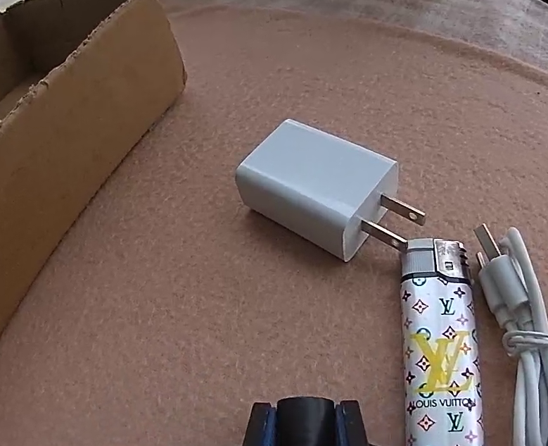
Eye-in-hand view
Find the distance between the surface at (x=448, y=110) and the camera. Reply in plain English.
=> Somewhere near 18.5 centimeters.
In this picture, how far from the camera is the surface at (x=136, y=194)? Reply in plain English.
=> The camera is 18.5 centimeters from the surface at (x=136, y=194).
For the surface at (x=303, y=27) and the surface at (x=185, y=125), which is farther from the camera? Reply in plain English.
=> The more distant is the surface at (x=303, y=27).
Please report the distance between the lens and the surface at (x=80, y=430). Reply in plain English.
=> Roughly 12.8 centimeters.
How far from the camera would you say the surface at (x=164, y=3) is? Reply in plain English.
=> 30.8 centimeters or so.
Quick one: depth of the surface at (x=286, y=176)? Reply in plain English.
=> Depth: 14.5 centimeters.
